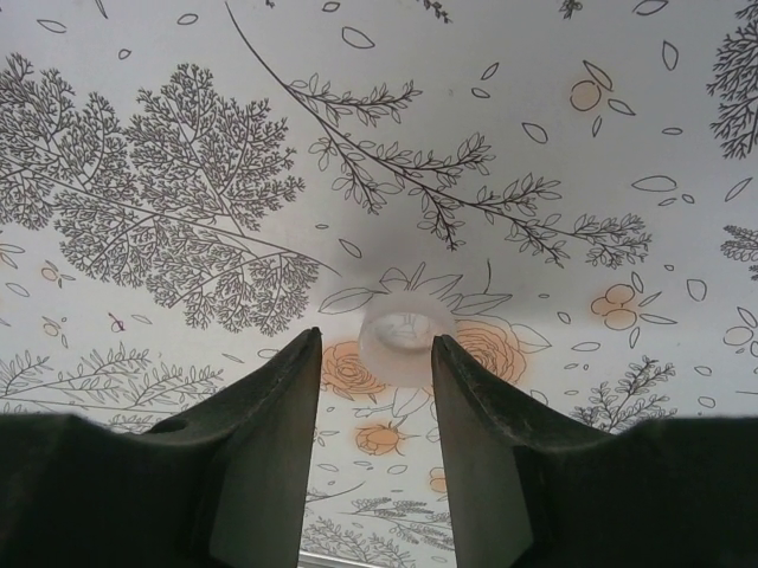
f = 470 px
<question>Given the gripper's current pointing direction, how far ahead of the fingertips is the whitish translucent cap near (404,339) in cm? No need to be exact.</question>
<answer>~1 cm</answer>
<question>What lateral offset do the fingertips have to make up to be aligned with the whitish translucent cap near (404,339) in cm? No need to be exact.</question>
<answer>1 cm to the right</answer>
